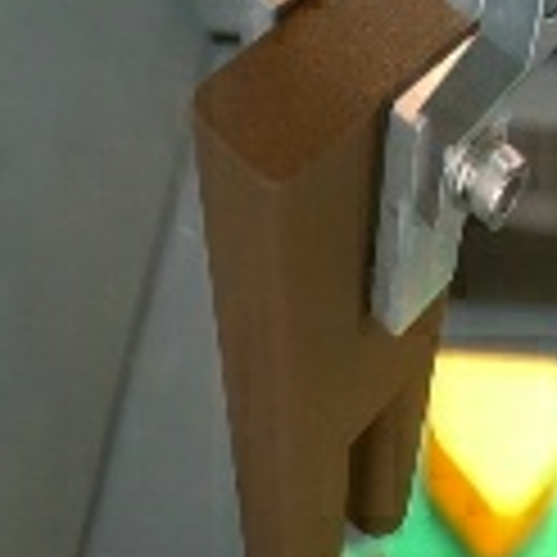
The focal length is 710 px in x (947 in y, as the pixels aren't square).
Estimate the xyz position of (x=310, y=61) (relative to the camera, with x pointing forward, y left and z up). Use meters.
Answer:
(0.138, -0.006, 0.031)

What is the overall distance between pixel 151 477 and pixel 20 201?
0.503 ft

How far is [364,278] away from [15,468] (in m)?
0.301

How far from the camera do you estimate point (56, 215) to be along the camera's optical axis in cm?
47.0

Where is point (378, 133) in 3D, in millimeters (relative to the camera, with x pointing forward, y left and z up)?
(132, -18, 20)

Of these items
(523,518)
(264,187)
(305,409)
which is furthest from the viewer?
(523,518)

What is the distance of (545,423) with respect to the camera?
313 mm

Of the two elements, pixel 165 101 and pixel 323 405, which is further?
pixel 165 101

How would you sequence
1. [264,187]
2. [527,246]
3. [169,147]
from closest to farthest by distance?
[264,187] → [527,246] → [169,147]

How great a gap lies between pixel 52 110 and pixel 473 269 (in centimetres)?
29.5

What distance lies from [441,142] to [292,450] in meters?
0.066

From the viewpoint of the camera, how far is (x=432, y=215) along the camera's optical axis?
0.138m

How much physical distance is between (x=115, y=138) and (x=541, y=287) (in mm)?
312

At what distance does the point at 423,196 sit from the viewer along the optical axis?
0.135 metres

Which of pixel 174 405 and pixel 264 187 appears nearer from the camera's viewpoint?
pixel 264 187

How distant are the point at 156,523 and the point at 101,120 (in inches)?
9.06

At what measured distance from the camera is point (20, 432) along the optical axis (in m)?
0.401

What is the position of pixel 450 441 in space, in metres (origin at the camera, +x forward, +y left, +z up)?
(0.313, -0.077, -0.055)

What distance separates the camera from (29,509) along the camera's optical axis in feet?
1.276

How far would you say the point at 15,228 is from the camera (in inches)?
17.52

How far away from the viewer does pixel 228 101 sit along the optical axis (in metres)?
0.134

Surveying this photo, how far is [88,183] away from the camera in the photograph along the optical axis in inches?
19.66

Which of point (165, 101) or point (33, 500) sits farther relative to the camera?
point (165, 101)
